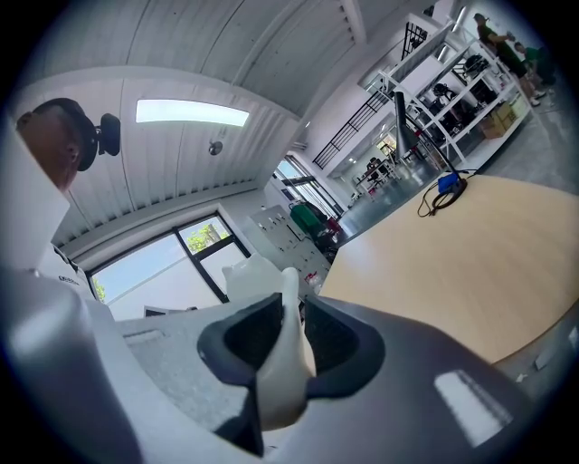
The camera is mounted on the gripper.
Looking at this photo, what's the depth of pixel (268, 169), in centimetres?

approximately 292.8 cm

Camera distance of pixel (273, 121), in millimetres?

approximately 2022 mm

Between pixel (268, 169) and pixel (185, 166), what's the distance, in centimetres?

approximately 171.2 cm

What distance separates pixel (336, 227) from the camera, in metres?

approximately 3.671 m

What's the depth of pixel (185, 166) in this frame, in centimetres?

approximately 159.5 cm

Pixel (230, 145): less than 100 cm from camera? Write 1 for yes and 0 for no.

0

